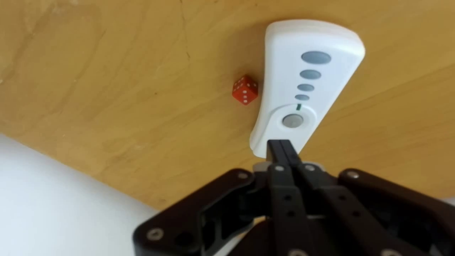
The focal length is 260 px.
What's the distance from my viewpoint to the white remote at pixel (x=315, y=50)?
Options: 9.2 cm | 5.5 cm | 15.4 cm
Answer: 15.4 cm
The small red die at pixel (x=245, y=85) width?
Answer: 2.0 cm.
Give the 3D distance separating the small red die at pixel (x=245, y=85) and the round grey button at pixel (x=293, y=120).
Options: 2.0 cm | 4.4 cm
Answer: 4.4 cm
